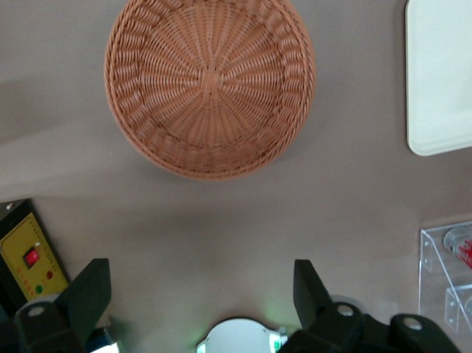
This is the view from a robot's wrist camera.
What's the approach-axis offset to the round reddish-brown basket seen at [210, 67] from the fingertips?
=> 12.9 in
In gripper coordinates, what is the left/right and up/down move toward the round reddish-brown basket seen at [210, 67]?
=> left: 0.4 in, up: 5.6 in
